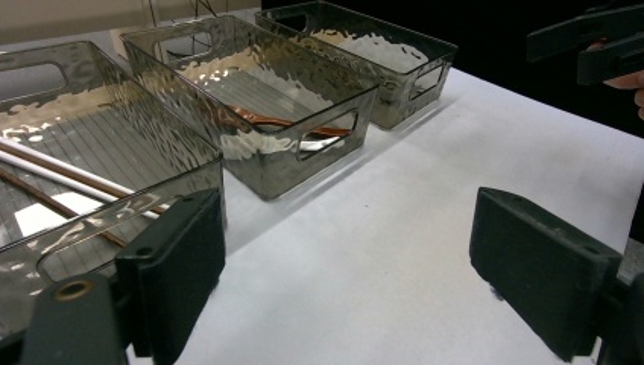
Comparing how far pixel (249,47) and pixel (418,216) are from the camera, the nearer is pixel (418,216).
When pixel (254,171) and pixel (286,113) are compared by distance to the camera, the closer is pixel (254,171).
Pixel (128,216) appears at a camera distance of 19.6 cm.
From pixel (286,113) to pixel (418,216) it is 21.0 cm.
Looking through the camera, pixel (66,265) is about 23.4 cm away.
